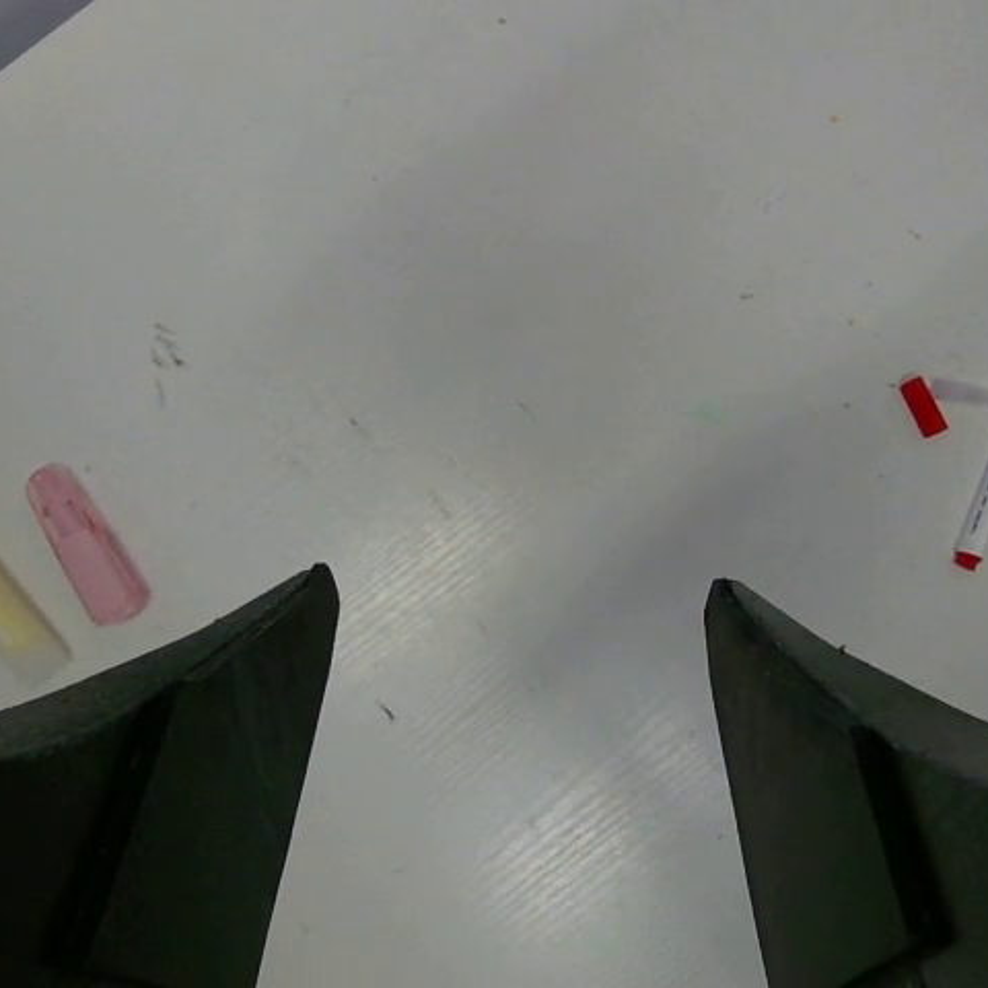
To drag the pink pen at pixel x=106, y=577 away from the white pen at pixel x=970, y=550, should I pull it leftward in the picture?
yes
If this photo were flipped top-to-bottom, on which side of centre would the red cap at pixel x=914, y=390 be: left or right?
right
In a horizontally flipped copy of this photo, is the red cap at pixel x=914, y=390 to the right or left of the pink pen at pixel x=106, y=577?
left
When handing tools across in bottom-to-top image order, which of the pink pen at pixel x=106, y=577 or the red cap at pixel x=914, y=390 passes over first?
the pink pen
